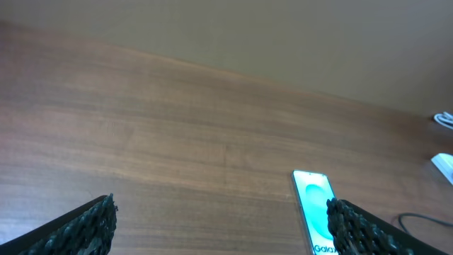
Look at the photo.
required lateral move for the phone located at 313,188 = right
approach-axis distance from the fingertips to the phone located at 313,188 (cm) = 23.8
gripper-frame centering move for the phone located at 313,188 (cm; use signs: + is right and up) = 15.0, -19.3
